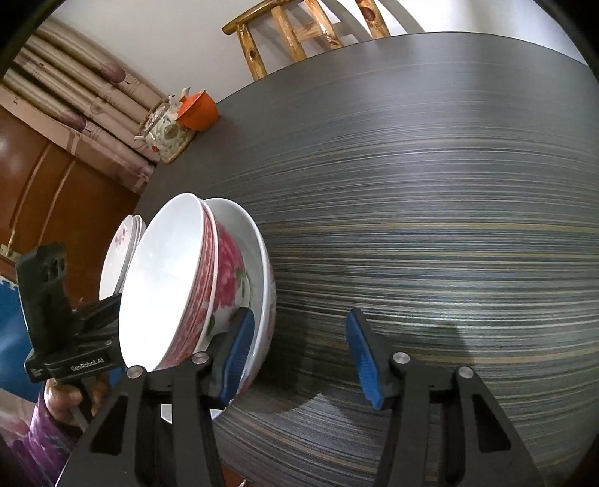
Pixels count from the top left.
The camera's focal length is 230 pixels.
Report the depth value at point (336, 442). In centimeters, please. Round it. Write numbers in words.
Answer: ten centimetres
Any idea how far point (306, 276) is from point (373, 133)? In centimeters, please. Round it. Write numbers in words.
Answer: fourteen centimetres
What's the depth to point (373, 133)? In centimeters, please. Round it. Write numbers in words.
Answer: seventeen centimetres
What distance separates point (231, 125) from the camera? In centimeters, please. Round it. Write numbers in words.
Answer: thirty-three centimetres
